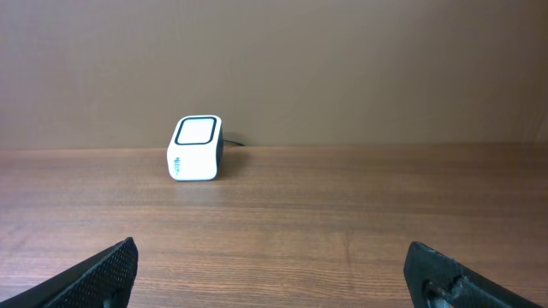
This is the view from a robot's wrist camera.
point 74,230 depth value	0.398 m.
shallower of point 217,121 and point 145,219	Point 145,219.
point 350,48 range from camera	0.534 m.
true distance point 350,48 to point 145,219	0.470 m.
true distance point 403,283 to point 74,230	0.439 m.
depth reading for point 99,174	0.548 m.
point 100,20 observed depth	0.545 m.
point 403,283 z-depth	0.294 m.
